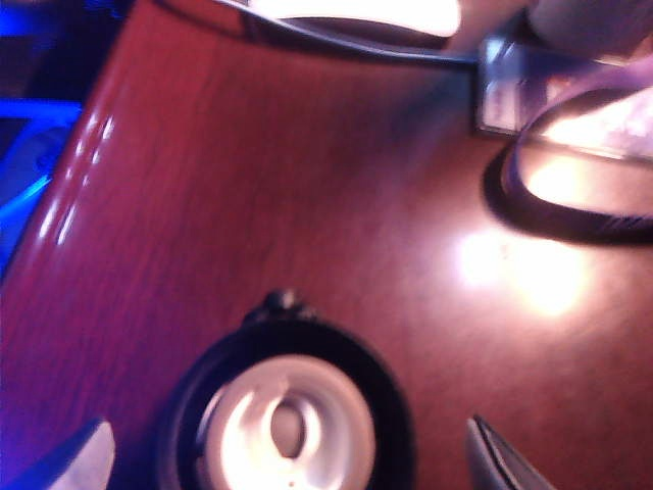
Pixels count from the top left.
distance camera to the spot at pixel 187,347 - 0.160 metres
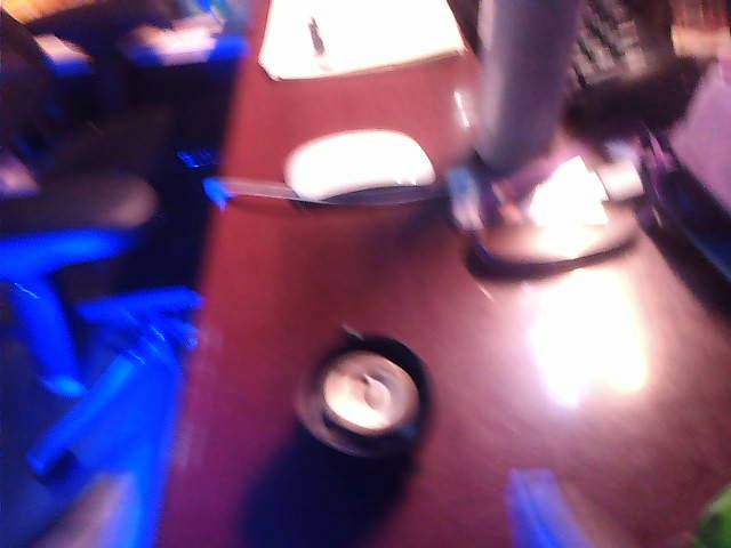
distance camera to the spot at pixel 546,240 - 0.360 metres
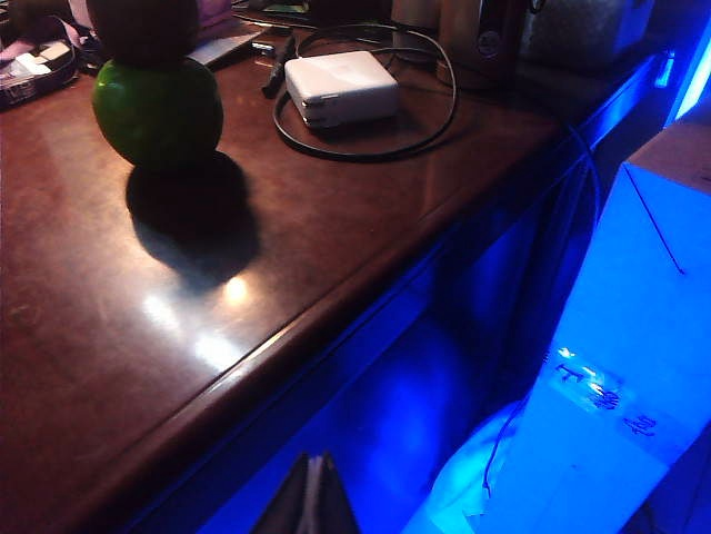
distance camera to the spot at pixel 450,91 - 0.465 metres
